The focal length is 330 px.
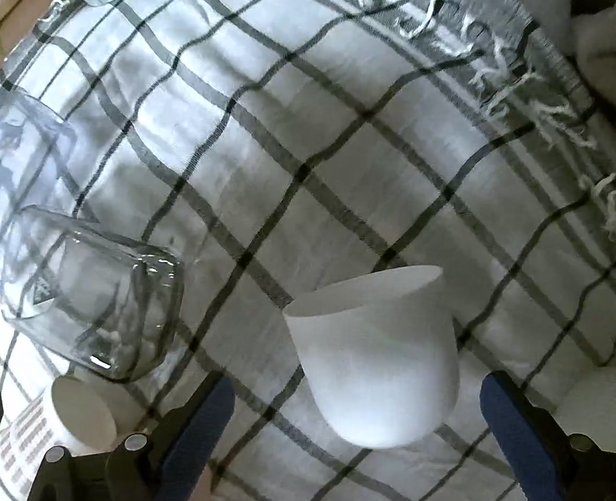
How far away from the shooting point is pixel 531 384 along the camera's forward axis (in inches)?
6.26

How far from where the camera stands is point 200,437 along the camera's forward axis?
8.2 centimetres

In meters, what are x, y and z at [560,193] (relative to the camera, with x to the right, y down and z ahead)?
(0.159, -0.041, 0.161)

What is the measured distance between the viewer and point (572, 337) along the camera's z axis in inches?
6.30

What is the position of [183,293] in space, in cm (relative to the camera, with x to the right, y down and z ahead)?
(-6.7, 2.1, 16.5)

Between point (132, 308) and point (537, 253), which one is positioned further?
point (537, 253)

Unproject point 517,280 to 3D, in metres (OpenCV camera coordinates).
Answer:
(0.122, 0.016, 0.163)

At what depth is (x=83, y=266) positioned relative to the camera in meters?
0.115

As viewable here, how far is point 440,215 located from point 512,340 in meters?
0.088

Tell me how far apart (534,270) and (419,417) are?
12.3cm

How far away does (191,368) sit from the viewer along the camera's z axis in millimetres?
162

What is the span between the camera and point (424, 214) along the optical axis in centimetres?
16.5

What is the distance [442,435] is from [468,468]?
3.8 centimetres

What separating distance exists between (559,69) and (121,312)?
25.6 centimetres

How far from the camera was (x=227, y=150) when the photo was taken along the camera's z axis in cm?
16.8

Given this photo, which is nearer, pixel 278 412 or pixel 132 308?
pixel 132 308

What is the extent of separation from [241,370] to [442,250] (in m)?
0.125

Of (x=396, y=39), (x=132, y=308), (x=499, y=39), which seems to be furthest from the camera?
(x=396, y=39)

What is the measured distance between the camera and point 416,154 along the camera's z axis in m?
0.167

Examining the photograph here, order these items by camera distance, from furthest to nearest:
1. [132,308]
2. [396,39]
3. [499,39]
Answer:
[396,39], [499,39], [132,308]

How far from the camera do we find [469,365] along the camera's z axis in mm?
161

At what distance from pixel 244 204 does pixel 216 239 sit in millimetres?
23
